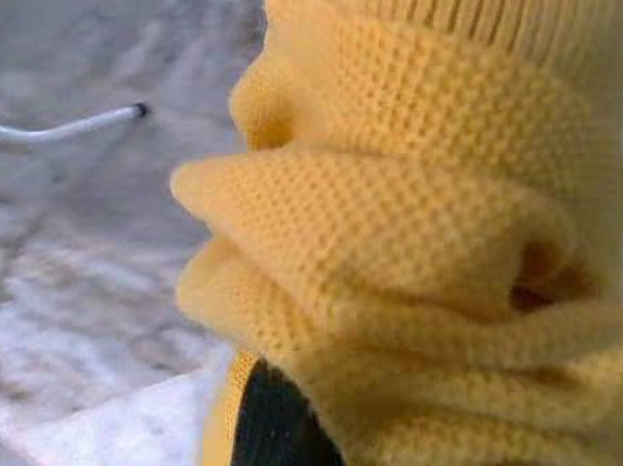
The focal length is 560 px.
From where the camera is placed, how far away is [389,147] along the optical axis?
6.0 centimetres

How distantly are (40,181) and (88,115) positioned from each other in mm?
160

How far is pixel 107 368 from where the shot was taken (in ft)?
2.71

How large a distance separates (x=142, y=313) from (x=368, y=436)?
2.784 feet

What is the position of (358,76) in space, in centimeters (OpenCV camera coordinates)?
(0.5, -1.8, 6.1)

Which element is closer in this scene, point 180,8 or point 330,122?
point 330,122

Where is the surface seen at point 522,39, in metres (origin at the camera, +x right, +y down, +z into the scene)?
(0.024, -0.022, 0.060)

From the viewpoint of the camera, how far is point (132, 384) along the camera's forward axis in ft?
2.65

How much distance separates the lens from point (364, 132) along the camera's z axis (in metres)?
0.06

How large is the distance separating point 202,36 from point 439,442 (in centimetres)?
119.2

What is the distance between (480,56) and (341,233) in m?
0.03

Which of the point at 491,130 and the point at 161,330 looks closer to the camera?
the point at 491,130

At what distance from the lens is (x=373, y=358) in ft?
0.19

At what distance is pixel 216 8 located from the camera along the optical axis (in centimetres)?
117.7

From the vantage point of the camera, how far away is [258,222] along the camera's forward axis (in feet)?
0.21

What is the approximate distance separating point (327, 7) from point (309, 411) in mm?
46

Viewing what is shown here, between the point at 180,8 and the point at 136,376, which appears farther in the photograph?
the point at 180,8

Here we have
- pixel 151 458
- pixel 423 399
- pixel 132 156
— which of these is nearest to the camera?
pixel 423 399

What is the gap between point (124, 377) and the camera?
81.4 cm

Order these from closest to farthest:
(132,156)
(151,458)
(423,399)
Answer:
(423,399) < (151,458) < (132,156)

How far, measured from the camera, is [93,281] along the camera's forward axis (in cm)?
90.0

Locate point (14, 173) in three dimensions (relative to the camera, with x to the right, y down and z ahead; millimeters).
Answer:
(-550, -111, 1043)

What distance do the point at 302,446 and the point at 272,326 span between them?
1.3 cm
